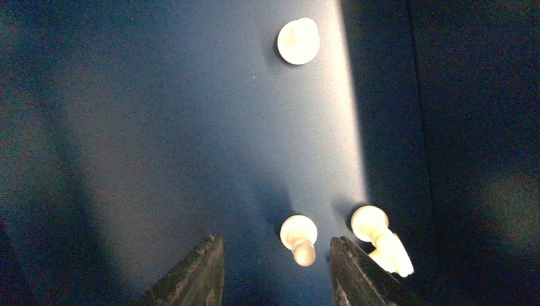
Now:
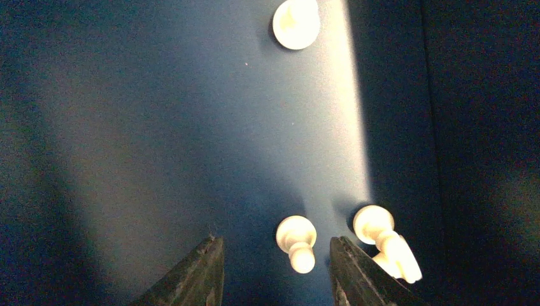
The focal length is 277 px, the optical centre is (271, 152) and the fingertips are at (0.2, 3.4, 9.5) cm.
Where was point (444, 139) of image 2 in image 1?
[434, 138]
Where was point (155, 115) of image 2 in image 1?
[162, 120]
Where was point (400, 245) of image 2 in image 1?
[394, 241]
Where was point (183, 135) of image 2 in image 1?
[188, 141]
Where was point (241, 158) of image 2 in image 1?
[244, 162]
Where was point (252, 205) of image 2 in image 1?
[253, 206]
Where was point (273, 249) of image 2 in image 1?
[275, 246]
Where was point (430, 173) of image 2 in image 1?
[421, 173]
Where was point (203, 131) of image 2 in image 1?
[208, 137]
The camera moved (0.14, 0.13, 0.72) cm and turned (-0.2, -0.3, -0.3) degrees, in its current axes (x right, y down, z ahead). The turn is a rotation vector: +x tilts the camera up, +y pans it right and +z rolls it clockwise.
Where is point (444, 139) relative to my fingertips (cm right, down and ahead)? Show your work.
Same point in image 1: (434, 138)
Lens distortion: small
Corrected for the turn = (434, 138) rotated by (0.2, 0.3, 0.3) degrees = (436, 138)
Disparity in x = 436 - 444 = -8 px, too small to triangulate
Estimated depth ~ 10.2 cm
Right of the camera = (x - centre x) * depth / focal length = (444 - 271) * 10.2 / 277 = 6.4 cm
Down from the camera = (y - centre y) * depth / focal length = (139 - 152) * 10.2 / 277 = -0.5 cm
Offset = (right, down, depth) - fingertips = (6.4, -0.5, 10.2) - (0.2, 3.4, 9.5) = (6.2, -3.9, 0.7) cm
Would closing now pinch that exact spot? no
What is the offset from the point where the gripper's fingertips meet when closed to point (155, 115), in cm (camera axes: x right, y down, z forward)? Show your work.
Same point in image 1: (162, 120)
Lens distortion: small
Corrected for the turn = (162, 120) rotated by (0.2, 0.3, 0.3) degrees = (164, 119)
Disparity in x = 164 - 155 = 9 px, too small to triangulate
Estimated depth ~ 10.1 cm
Right of the camera = (x - centre x) * depth / focal length = (155 - 271) * 10.1 / 277 = -4.2 cm
Down from the camera = (y - centre y) * depth / focal length = (115 - 152) * 10.1 / 277 = -1.3 cm
Offset = (right, down, depth) - fingertips = (-4.2, -1.3, 10.1) - (0.2, 3.4, 9.5) = (-4.4, -4.7, 0.6) cm
Would closing now pinch that exact spot? no
